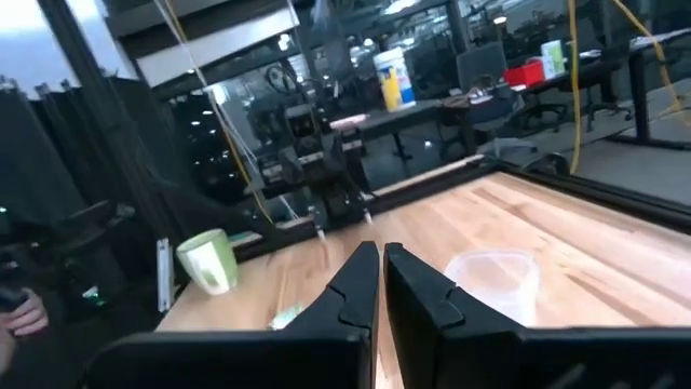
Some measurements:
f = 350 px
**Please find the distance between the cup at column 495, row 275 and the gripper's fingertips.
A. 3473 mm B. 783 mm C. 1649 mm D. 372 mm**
D.

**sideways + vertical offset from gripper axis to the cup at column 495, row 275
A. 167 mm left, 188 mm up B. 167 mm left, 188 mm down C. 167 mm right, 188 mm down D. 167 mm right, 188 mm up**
C.

